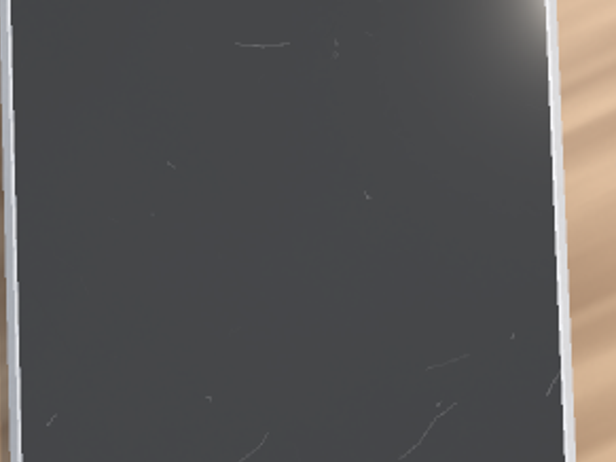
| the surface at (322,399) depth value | 11 centimetres |
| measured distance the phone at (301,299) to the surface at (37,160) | 4 centimetres |
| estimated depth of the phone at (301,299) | 12 centimetres |
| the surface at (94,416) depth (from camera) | 11 centimetres |
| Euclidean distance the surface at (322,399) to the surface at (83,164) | 4 centimetres |
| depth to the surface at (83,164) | 12 centimetres |
